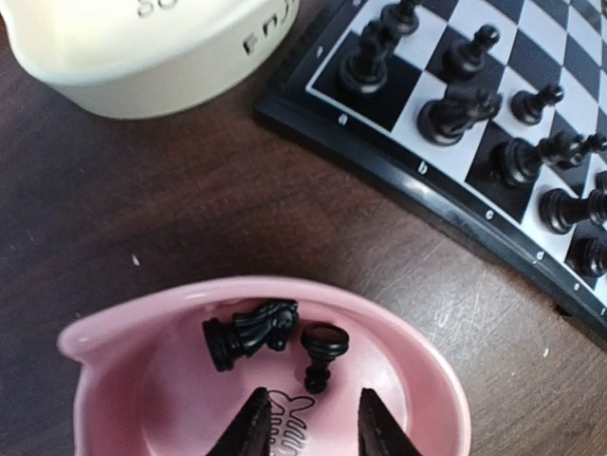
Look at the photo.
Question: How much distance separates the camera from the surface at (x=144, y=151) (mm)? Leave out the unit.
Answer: 111

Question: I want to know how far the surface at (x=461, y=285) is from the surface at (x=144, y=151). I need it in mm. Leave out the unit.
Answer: 139

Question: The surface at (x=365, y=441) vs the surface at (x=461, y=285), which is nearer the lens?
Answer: surface at (x=365, y=441)

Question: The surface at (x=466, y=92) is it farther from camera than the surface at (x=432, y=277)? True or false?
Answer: false

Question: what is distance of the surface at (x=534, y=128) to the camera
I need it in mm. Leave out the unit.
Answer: 109

